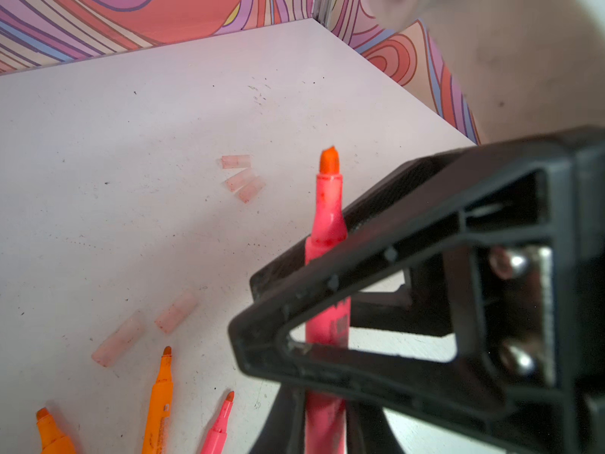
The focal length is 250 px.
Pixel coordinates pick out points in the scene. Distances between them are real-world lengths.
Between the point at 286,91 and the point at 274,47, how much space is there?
0.452ft

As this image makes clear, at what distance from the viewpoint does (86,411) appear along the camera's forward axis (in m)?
0.213

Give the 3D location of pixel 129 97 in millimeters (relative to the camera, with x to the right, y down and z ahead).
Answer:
(-245, -174, 385)

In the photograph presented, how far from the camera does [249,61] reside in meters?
0.485

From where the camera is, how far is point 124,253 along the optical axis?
0.276 metres

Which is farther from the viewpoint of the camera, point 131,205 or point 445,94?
point 445,94

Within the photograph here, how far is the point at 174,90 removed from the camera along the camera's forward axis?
40.9cm

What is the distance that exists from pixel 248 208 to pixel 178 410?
0.197 m

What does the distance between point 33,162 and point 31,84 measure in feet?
0.445

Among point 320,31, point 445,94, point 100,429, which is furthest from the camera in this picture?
point 320,31

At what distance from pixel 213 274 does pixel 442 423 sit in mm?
253

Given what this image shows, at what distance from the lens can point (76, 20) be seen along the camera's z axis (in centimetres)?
40.3

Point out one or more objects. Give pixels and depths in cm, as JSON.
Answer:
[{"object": "pink-red pen", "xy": [328, 220], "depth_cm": 7.7}]

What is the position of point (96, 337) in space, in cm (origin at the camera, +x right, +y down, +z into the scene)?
(-17.6, 8.8, 23.7)

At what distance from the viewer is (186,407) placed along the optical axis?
0.222m

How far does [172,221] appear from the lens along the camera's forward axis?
0.301 m

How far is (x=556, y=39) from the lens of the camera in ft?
0.179

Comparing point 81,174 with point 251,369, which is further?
point 81,174
